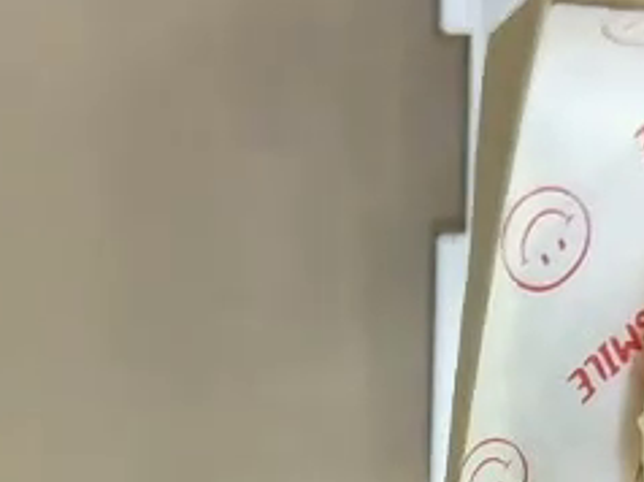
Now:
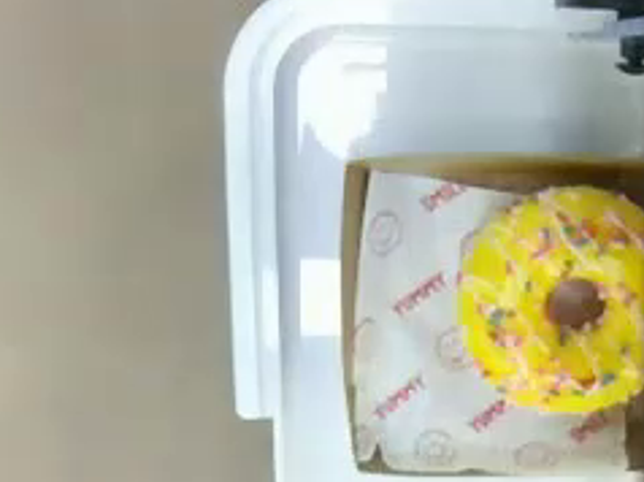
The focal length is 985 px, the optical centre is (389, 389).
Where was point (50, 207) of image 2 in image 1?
out of view
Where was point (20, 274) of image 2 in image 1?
out of view
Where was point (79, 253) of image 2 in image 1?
out of view
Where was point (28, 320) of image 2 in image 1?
out of view
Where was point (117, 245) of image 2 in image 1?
out of view
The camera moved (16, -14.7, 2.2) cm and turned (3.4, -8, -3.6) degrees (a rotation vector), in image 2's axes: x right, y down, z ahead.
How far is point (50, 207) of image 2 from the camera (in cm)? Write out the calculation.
Same point in image 1: out of view, so can't triangulate
Depth ≈ 40.8 cm
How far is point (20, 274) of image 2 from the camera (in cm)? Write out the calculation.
Same point in image 1: out of view, so can't triangulate
Depth ≈ 41.8 cm
